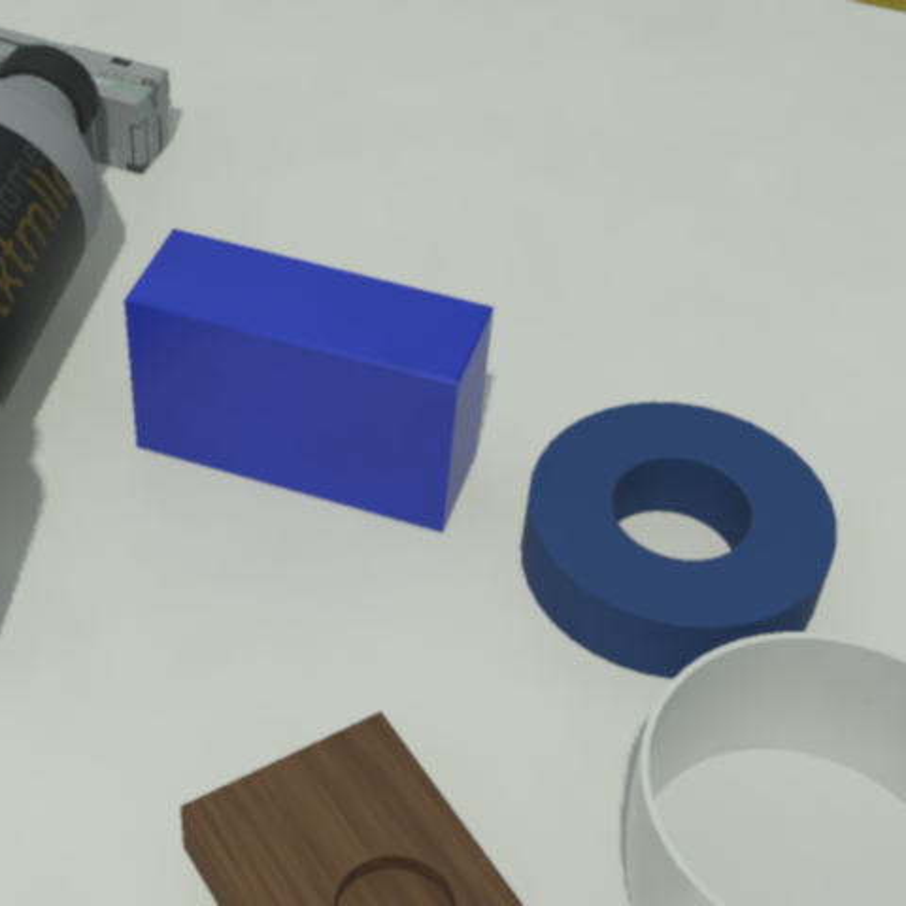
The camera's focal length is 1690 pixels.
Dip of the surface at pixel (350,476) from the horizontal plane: 90°
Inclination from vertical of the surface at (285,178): 90°
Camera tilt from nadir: 45°
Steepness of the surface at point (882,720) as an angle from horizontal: 87°
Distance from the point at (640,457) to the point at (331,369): 7.9 cm
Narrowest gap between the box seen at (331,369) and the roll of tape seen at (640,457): 1.8 cm
